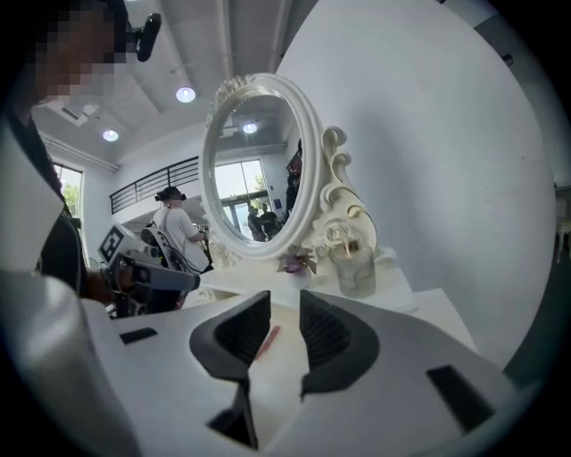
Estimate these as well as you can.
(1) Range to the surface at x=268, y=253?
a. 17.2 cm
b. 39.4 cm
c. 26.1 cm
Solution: b
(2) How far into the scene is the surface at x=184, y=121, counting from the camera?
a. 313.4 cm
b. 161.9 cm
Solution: a
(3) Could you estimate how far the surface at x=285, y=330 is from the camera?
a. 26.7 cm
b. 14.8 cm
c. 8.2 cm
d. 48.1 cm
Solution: a
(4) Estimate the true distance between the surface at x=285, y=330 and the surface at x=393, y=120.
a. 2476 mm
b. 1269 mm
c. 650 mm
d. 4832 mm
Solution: c
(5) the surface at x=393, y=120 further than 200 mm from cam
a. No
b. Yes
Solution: b
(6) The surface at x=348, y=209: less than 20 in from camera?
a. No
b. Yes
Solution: b
